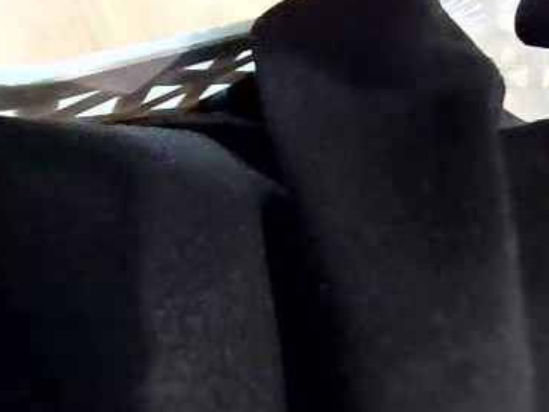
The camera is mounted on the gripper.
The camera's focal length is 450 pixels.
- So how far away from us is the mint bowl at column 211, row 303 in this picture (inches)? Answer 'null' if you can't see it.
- null
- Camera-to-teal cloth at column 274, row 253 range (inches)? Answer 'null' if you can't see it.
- null
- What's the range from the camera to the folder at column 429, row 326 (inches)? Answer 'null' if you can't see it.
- null
- Can you see the black cloth? Return a boolean.
- True
- What's the z-distance of pixel column 539, row 20 from the camera (inches)?
- The distance between the camera and pixel column 539, row 20 comes out to 2.6 in.
- At what distance from the camera does pixel column 49, row 225 appear (inches)?
- From the lens, pixel column 49, row 225 is about 2.4 in away.
